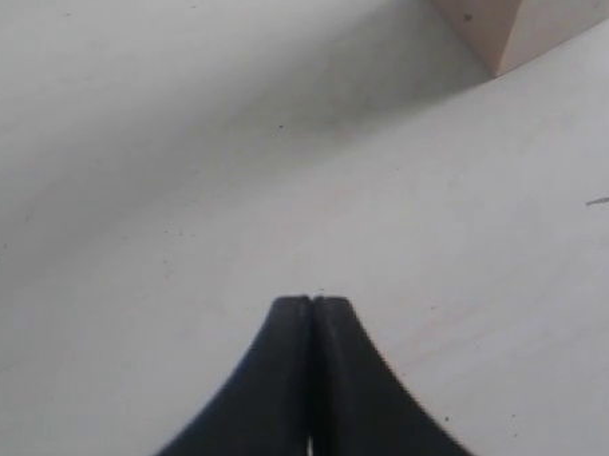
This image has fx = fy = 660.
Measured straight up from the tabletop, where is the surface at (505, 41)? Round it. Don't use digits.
three centimetres
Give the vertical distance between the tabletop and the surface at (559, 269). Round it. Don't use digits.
zero centimetres
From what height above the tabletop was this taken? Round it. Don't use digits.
thirty-two centimetres
